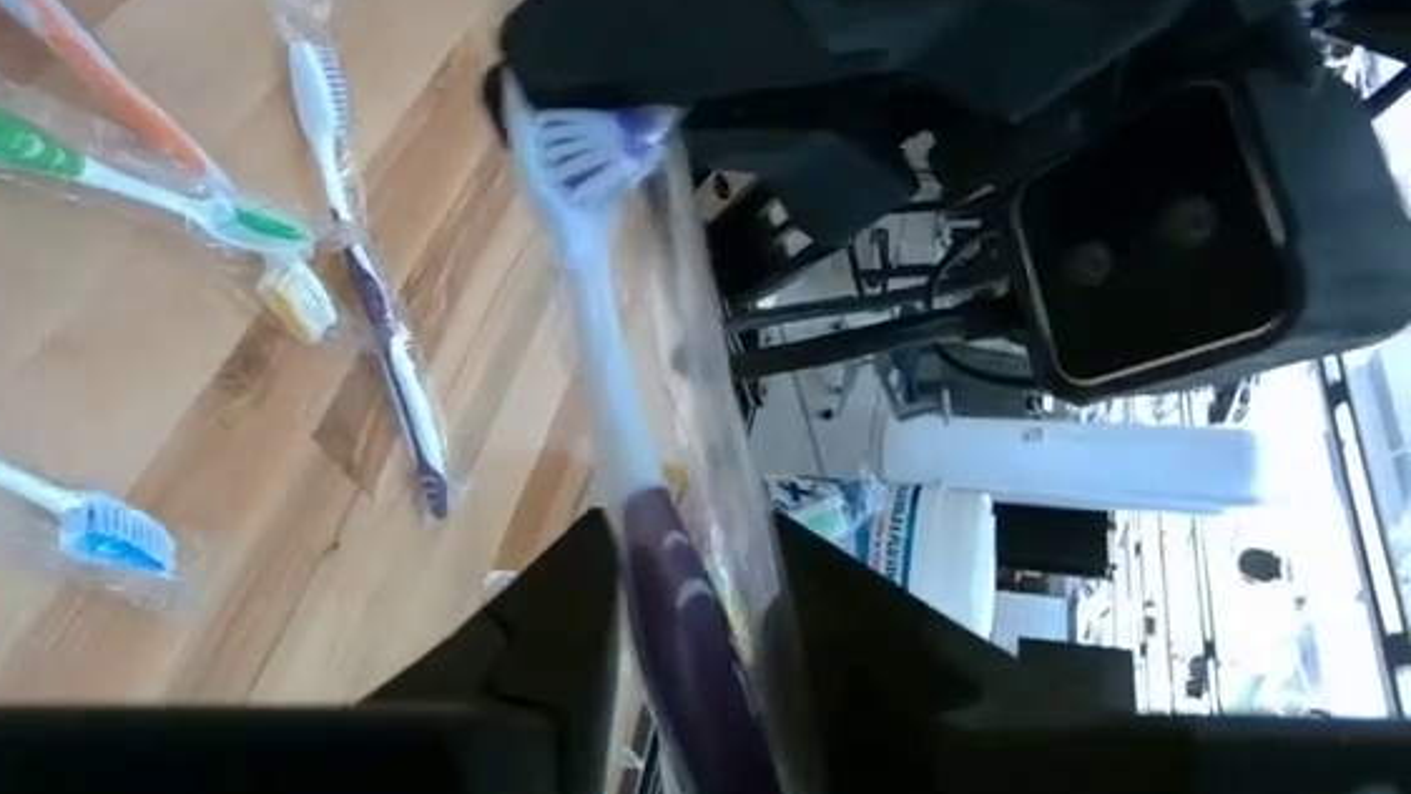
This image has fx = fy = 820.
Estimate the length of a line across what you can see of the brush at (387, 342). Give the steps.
Real size ≈ 18.6 cm
Endpoints: (305, 40), (435, 515)
Size in the image = √((435 − 305)² + (515 − 40)²) = 492 px
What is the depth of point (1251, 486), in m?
3.580
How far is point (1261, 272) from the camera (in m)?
0.126
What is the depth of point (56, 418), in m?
0.209
